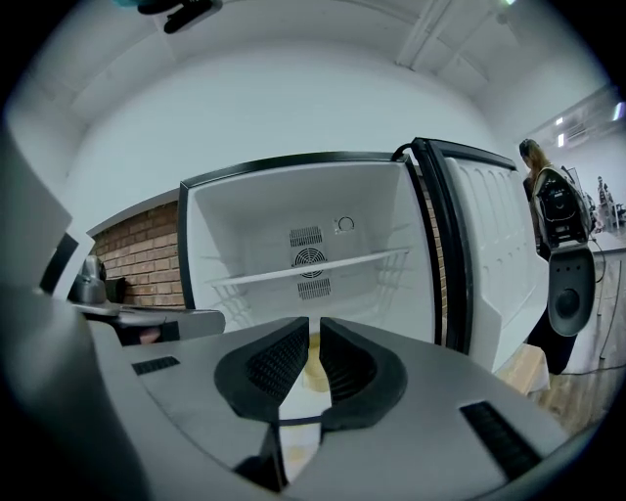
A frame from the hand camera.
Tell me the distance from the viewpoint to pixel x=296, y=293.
~410 millimetres
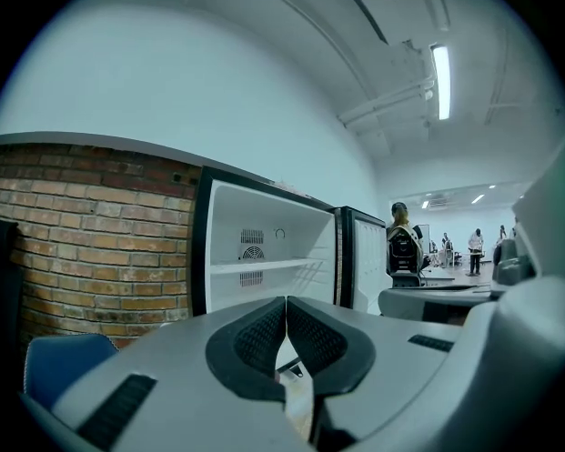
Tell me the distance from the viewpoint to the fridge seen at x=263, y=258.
~514 millimetres
